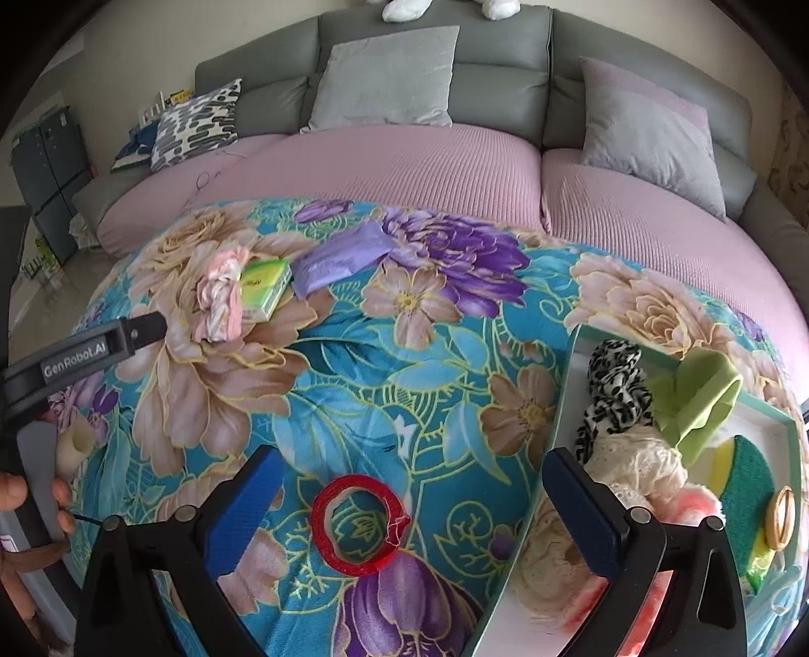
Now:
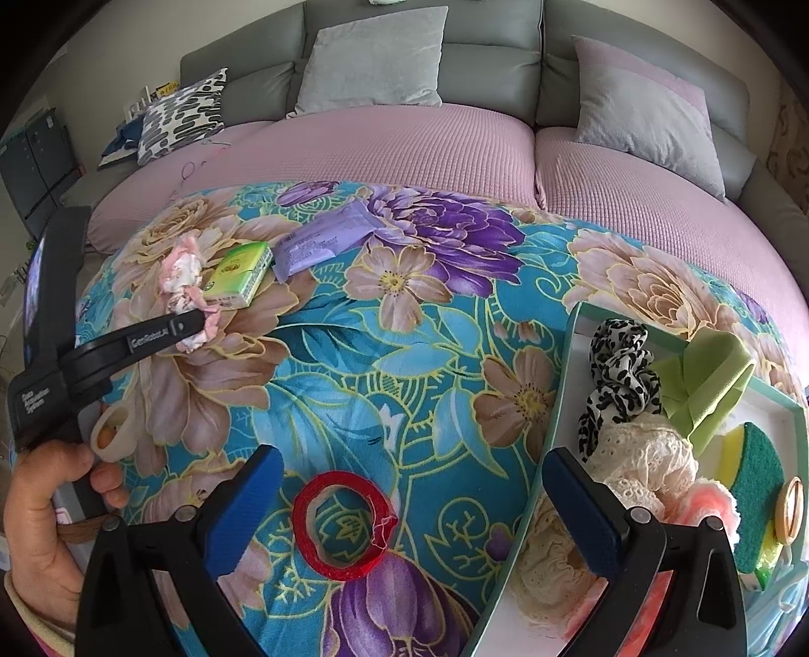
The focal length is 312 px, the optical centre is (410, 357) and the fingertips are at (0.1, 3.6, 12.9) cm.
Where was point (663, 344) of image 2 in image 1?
[657, 363]
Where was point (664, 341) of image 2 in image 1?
[658, 360]
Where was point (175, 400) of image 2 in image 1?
[195, 404]
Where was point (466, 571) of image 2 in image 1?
[471, 569]
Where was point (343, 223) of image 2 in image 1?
[359, 243]
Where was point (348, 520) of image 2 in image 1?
[363, 521]
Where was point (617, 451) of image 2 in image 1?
[609, 458]
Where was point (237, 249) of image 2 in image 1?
[258, 264]
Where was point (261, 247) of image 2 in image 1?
[282, 265]
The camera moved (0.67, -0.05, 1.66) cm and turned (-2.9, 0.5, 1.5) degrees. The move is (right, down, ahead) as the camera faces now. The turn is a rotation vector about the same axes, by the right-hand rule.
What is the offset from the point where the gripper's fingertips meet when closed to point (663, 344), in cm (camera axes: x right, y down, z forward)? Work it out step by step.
In image 1: (657, 363)
Lens distortion: too large to triangulate
Depth by eye ≈ 16.1 cm
Right of the camera ≈ 17.4 cm
Down from the camera ≈ -0.9 cm
Offset = (right, down, depth) − fingertips = (17.4, -0.9, 16.1) − (0.1, 3.6, 12.9) = (17.3, -4.5, 3.2) cm
Between the fingers? no
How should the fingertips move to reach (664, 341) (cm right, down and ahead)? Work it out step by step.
In image 1: (658, 360)
Lens distortion: too large to triangulate
Depth by eye ≈ 16.0 cm
Right of the camera ≈ 17.4 cm
Down from the camera ≈ -1.0 cm
Offset = (right, down, depth) − fingertips = (17.4, -1.0, 16.0) − (0.1, 3.6, 12.9) = (17.3, -4.6, 3.1) cm
Between the fingers? no
